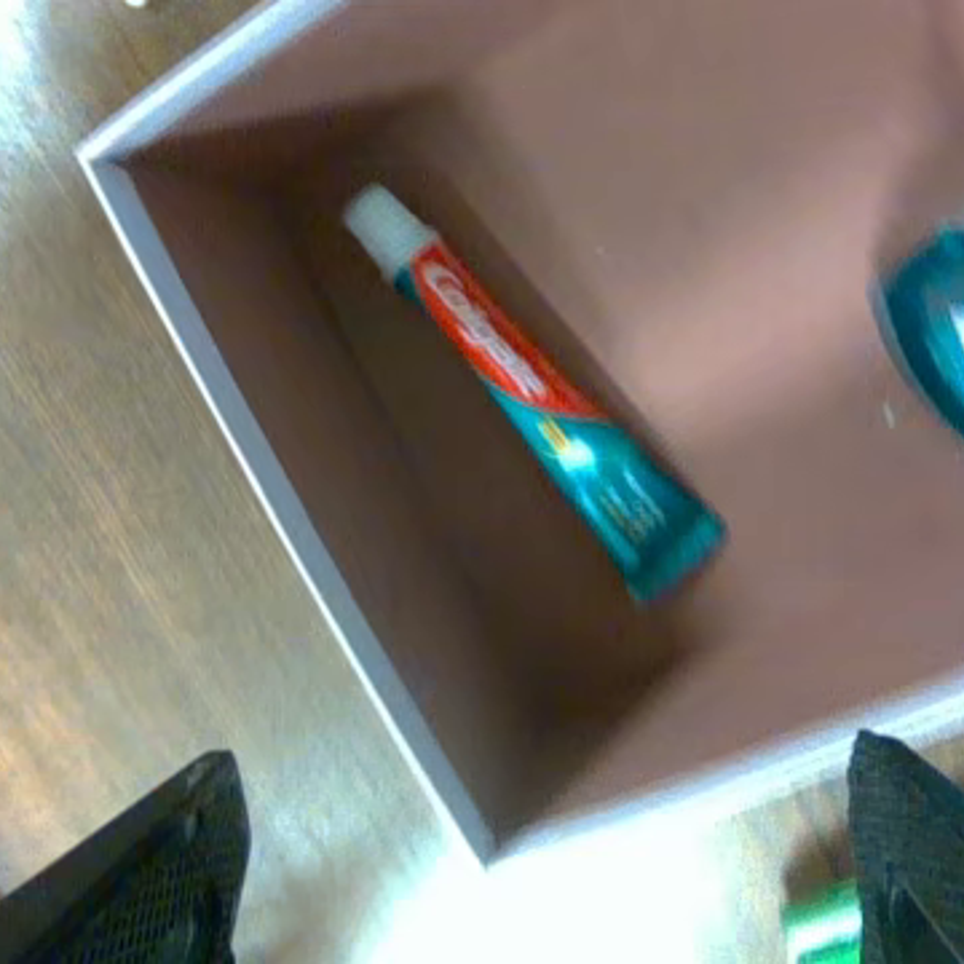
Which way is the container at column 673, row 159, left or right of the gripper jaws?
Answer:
right
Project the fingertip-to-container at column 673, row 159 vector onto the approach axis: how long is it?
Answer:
19.8cm
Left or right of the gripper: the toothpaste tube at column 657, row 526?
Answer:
right
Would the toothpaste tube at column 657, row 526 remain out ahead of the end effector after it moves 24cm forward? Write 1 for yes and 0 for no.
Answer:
0
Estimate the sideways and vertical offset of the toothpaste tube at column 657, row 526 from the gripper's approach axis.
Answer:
right by 4.3cm, then down by 5.3cm
